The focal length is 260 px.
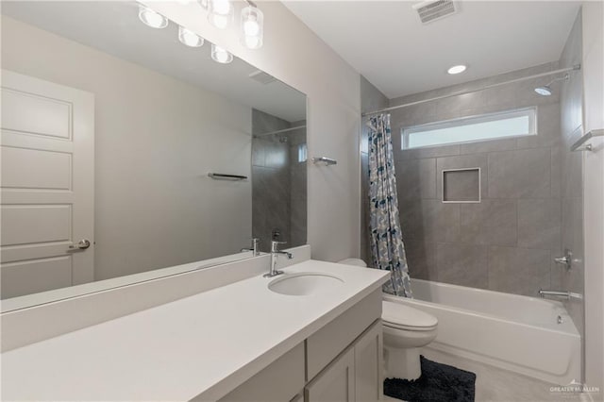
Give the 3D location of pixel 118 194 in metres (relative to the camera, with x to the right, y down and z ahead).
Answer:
(-0.64, -0.02, 0.91)

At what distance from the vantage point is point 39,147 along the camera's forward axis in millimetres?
731

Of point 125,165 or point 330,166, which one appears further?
point 330,166

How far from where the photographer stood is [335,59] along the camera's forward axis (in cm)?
212

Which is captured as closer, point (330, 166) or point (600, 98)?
point (600, 98)

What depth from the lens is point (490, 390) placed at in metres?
1.62

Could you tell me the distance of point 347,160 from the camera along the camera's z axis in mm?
2297

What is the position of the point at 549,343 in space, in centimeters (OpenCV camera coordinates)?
(159, 91, 167)

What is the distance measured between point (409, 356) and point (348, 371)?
948mm

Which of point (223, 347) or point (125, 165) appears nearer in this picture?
point (223, 347)

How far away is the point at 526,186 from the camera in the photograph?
2311 mm

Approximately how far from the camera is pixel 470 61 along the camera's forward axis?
2.23 metres

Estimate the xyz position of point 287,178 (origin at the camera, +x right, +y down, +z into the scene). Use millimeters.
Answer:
(-94, -143, 1679)

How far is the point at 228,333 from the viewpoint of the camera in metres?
0.71

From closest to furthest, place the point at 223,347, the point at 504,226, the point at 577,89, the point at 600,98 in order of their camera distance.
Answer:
the point at 223,347 → the point at 600,98 → the point at 577,89 → the point at 504,226

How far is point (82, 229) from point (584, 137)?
6.95ft

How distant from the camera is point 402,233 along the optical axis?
2932mm

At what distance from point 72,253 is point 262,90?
115 centimetres

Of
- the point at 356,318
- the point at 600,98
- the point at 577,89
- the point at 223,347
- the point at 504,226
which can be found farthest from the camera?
the point at 504,226

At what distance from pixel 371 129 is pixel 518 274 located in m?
1.86

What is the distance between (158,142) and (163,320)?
2.14 feet

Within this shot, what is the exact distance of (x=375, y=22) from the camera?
1.76 meters

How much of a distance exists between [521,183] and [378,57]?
5.55ft
